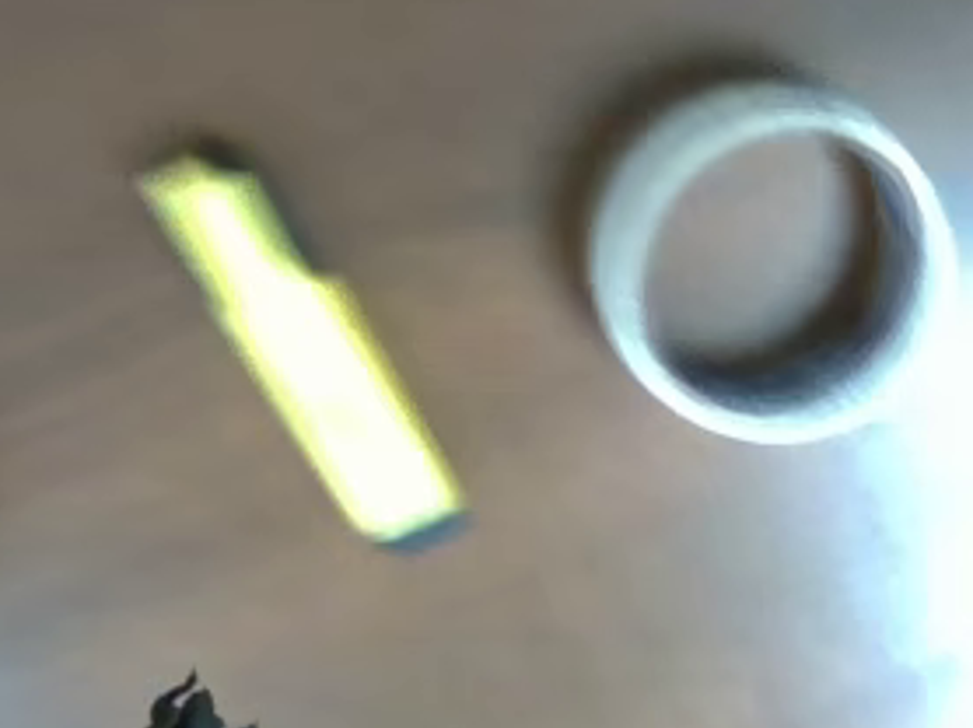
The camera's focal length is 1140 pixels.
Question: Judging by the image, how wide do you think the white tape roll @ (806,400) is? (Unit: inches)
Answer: 4 inches

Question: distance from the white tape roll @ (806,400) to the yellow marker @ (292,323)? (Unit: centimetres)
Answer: 14 centimetres

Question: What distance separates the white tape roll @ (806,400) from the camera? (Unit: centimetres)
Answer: 32 centimetres

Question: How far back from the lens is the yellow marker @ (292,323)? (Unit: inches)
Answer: 11 inches

